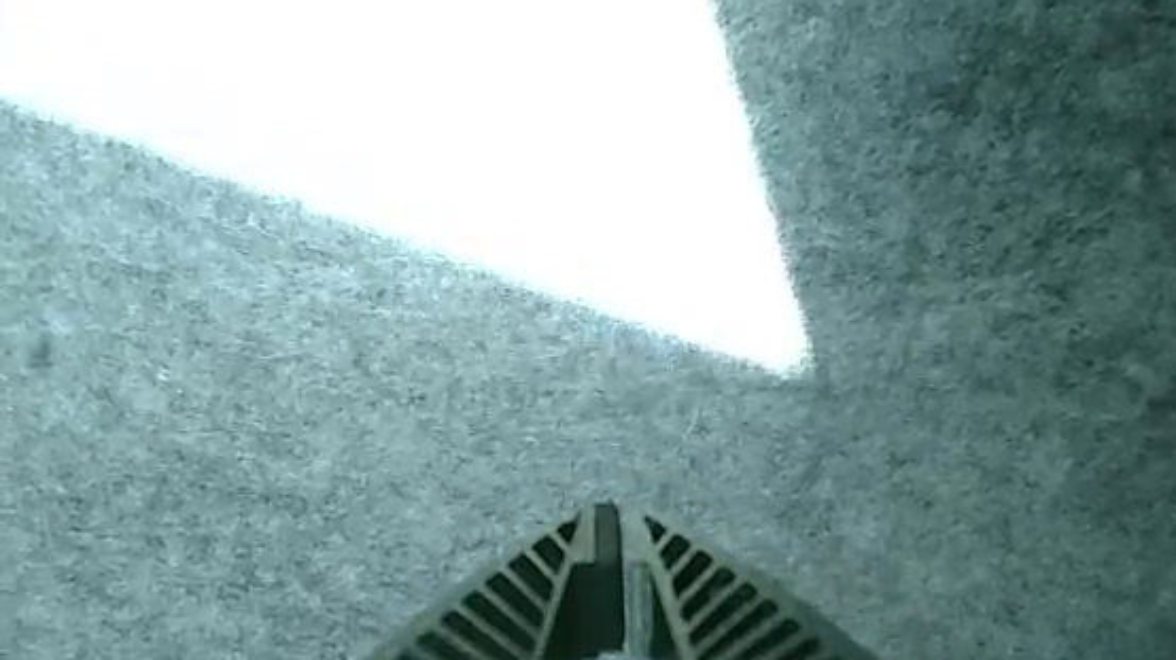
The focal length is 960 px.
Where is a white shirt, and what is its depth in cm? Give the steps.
Pixel: (427, 98)
Endpoints: (47, 116), (741, 116)
Size in pixels = 741 - 47 = 694 px
Physical size ≈ 14.5 cm
Depth = focal length * physical size / size in pixels = 960 * 14.5 / 694 = 20.1 cm
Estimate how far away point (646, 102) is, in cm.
19.6
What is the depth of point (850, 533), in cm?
22.9
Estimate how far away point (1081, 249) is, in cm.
20.4
